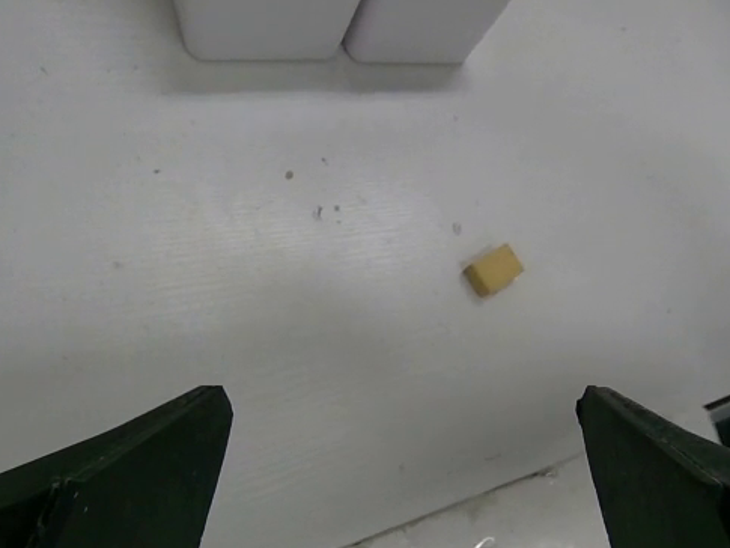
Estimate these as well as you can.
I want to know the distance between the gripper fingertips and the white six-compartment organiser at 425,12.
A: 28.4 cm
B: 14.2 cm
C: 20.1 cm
A
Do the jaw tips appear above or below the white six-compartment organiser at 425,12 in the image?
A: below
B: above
A
